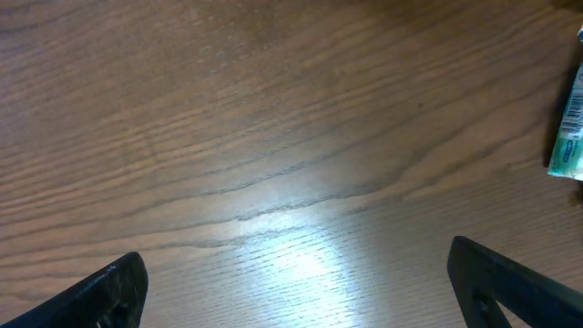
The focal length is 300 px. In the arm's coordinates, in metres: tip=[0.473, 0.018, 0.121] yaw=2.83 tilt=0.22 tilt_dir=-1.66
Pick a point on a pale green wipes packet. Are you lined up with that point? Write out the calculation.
Pale green wipes packet: pixel (566, 165)
Going straight down, the gripper lands at: (298, 172)
Gap right in the image: about 0.181 m
Gap up in the image: about 0.010 m
Image right, in the arm's axes = (cos(yaw), sin(yaw)) = (cos(2.83), sin(2.83)) = (-0.952, 0.307)
Image up, in the arm's axes = (-sin(yaw), cos(yaw)) = (-0.307, -0.952)
Move = gap right * image right + gap up * image up = 0.181 * (-0.952, 0.307) + 0.010 * (-0.307, -0.952) = (-0.175, 0.046) m
Goal = tip + move = (0.473, 0.018) + (-0.175, 0.046) = (0.298, 0.064) m
Length of the move = sqrt((-0.175)^2 + 0.046^2) = 0.181 m
Lined up (within 0.02 m)? 0.181 >= 0.02, so no
